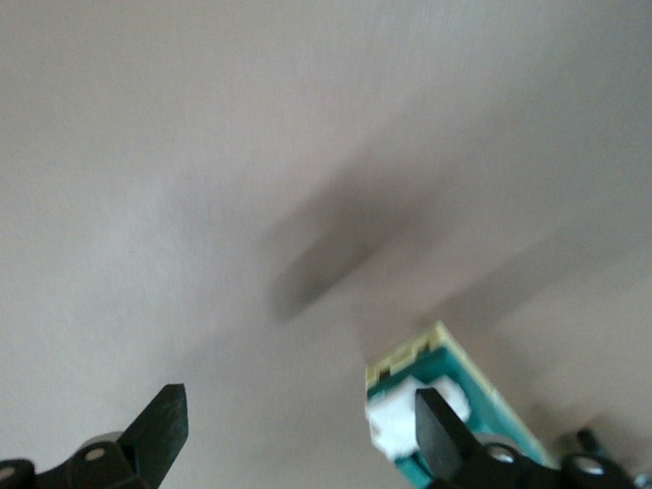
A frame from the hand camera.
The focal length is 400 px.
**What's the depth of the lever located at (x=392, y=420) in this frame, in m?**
~0.165 m

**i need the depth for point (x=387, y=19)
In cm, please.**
~14.5 cm

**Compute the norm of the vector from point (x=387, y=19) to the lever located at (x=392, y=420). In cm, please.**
~15.9 cm

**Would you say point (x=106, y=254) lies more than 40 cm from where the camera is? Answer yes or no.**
no

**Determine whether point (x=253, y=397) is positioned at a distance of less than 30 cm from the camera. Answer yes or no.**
yes

